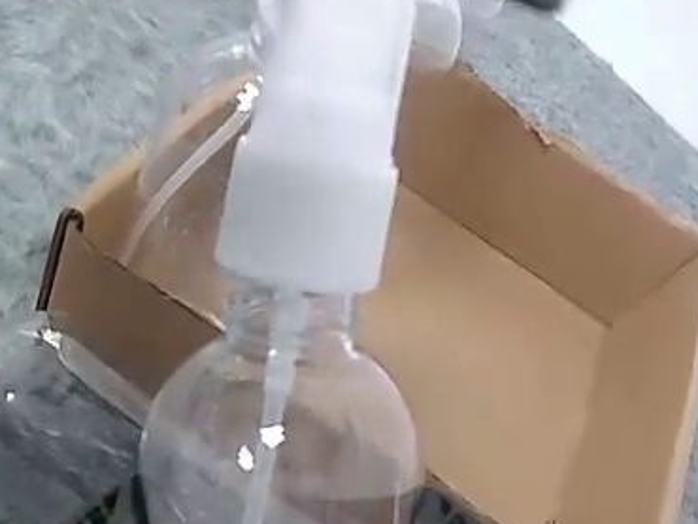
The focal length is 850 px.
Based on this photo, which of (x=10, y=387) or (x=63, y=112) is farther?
(x=63, y=112)

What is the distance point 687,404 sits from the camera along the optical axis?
0.693 feet

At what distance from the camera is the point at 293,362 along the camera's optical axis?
0.12m

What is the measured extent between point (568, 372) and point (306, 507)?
17.4cm

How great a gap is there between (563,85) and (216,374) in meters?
0.32

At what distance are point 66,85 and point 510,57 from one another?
8.37 inches

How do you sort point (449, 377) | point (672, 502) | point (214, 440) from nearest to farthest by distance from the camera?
point (214, 440) → point (672, 502) → point (449, 377)

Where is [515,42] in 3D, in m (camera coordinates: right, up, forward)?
(0.078, 0.102, 0.421)

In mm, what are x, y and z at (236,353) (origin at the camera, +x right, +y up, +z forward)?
(-16, -13, 124)

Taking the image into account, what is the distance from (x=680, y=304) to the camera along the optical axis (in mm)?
256

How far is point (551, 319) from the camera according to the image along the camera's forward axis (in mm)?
295

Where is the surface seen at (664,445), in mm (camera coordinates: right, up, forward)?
(74, -44, 206)

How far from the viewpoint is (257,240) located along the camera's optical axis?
0.392 ft

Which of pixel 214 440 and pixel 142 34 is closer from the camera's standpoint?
pixel 214 440

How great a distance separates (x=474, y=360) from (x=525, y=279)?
4.6 cm

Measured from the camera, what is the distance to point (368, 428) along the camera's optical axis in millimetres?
131

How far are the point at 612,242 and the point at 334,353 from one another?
0.18 meters

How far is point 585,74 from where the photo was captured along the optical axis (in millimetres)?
426

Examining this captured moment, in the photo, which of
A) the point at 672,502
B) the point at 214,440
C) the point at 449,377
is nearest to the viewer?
the point at 214,440

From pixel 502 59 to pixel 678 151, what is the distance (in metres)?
0.09

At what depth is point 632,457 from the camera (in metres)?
0.22

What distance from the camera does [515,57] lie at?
413 millimetres

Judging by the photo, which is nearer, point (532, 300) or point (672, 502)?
point (672, 502)
